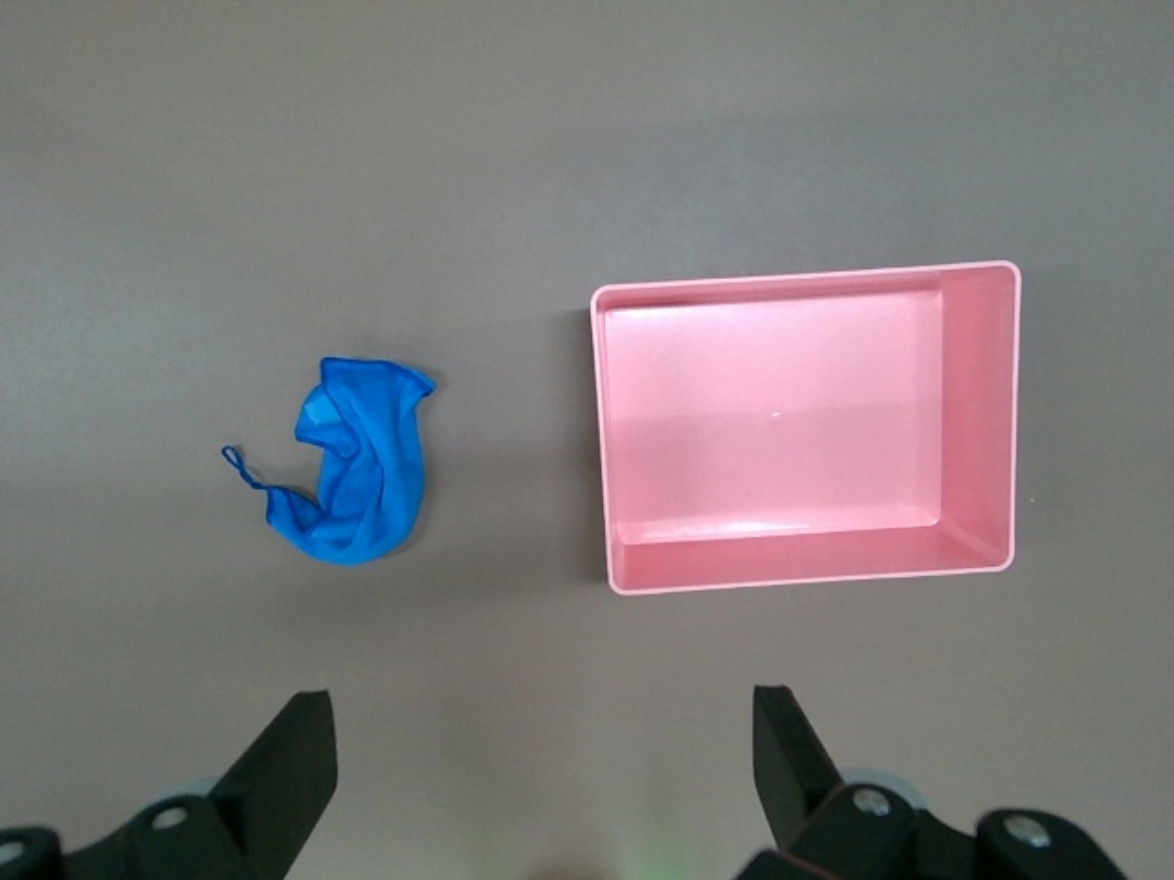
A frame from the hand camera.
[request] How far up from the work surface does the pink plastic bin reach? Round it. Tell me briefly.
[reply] As it sits, the pink plastic bin is 9 centimetres tall.
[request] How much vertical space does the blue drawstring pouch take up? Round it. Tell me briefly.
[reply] In this pose, the height of the blue drawstring pouch is 3 centimetres.
